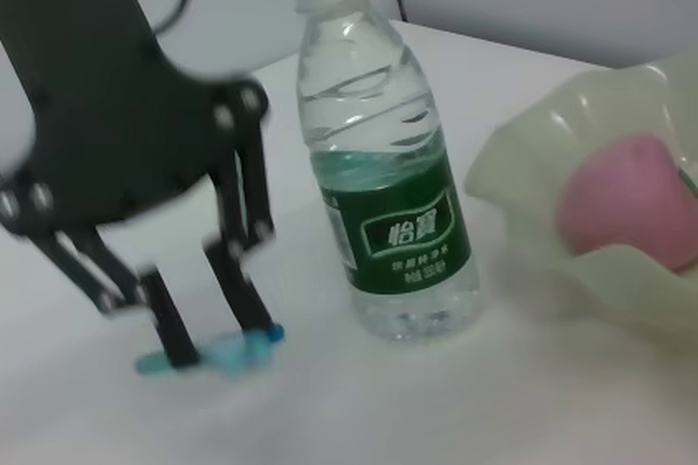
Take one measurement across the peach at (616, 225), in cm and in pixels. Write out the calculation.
Real size ~ 5.6 cm
Opposite edges: (574, 252), (685, 183)
Apparent size = sqrt((685 - 574)**2 + (252 - 183)**2) = 131 px
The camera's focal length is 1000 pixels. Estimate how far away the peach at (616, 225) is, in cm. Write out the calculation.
Depth = focal length * real size / apparent size = 1000 * 5.6 / 131 = 42.7 cm
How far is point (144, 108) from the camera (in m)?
0.308
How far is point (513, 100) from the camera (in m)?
0.682
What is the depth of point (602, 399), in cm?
39.3
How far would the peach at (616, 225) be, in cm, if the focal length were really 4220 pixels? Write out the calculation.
Depth = focal length * real size / apparent size = 4220 * 5.6 / 131 = 180.4 cm
